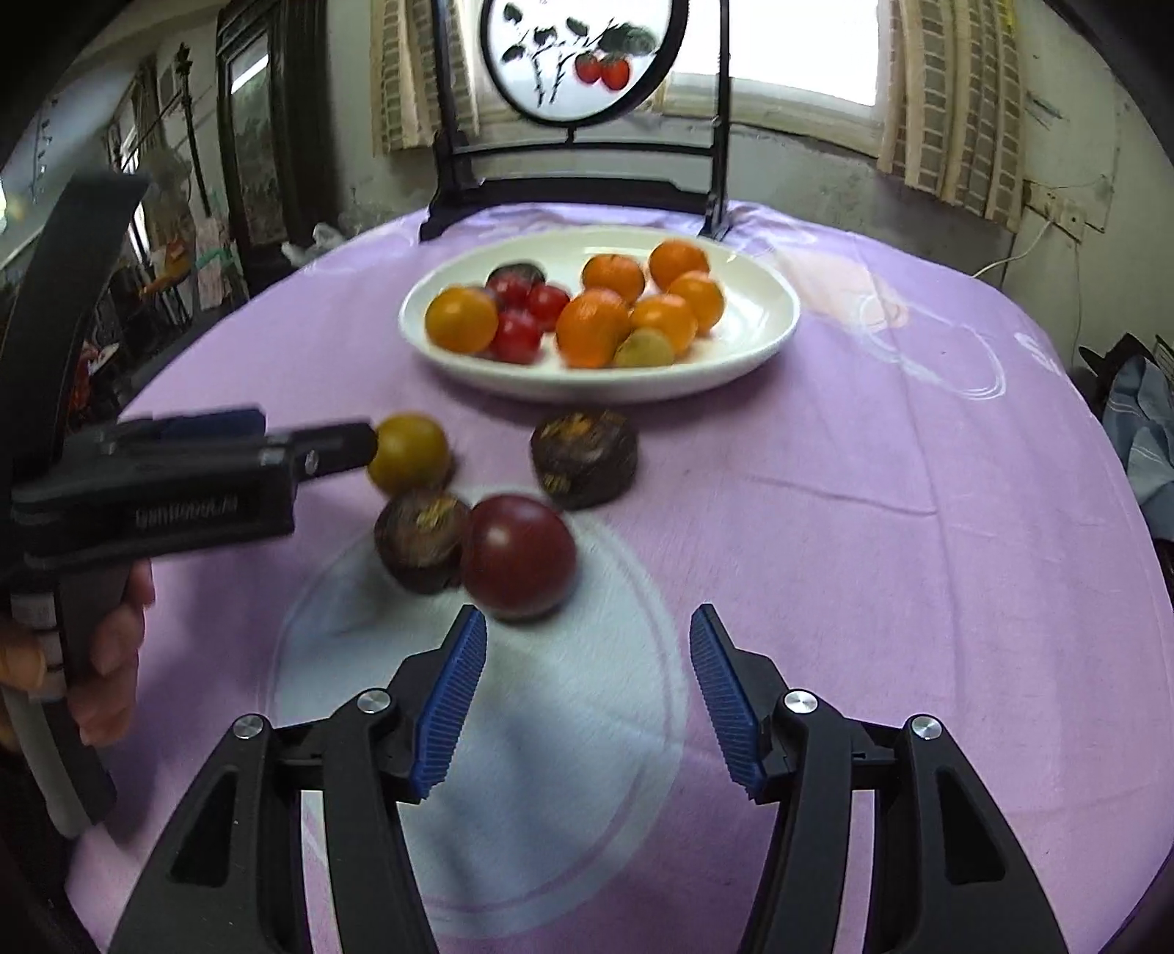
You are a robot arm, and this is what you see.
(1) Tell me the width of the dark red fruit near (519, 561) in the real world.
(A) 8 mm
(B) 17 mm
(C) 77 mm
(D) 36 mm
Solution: (D)
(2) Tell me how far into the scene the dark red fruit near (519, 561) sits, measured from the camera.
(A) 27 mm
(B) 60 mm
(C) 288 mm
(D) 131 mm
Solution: (D)
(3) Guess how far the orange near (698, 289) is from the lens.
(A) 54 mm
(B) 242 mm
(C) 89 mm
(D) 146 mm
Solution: (B)
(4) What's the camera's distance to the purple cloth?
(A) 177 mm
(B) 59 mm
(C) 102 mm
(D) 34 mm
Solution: (A)
